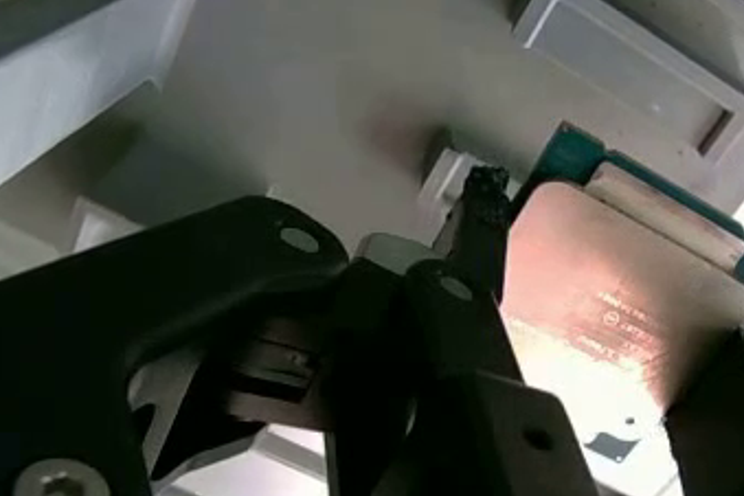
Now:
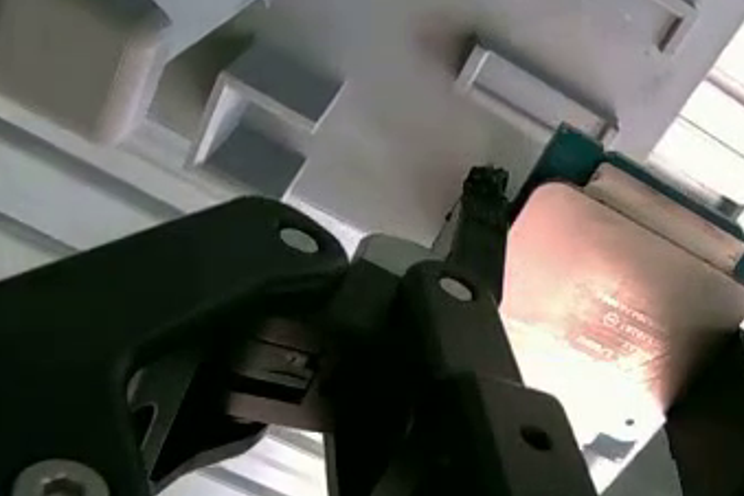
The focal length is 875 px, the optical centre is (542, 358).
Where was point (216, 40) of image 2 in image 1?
[92, 136]
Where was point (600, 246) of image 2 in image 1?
moved
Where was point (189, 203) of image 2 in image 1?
hidden
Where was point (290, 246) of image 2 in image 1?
on the gripper
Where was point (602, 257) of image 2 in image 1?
moved
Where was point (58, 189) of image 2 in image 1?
out of view
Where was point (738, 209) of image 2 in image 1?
out of view
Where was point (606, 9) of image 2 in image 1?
[627, 99]
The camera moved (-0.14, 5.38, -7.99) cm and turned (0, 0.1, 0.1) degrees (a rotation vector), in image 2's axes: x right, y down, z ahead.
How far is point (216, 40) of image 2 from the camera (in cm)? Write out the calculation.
Same point in image 1: (92, 136)
Lens distortion: small
Corrected for the turn = (92, 136) rotated by (0, -0.1, -0.1) degrees = (90, 137)
Parallax in x = 90 − 216 = -126 px
Pixels from centre = 90 − 542 = -452 px
Depth = (focal length × move right − pixels from centre × move ahead) ÷ parallax = (875 × (-0.14) − (-452) × (-7.99)) ÷ (-126) = (-122.5 − 3611.48) ÷ (-126) = -3733.98 ÷ (-126) = 29.6 cm
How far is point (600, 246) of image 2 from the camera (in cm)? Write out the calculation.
Same point in image 1: it moved, so can't triangulate
Estimated depth ≈ 13.8 cm
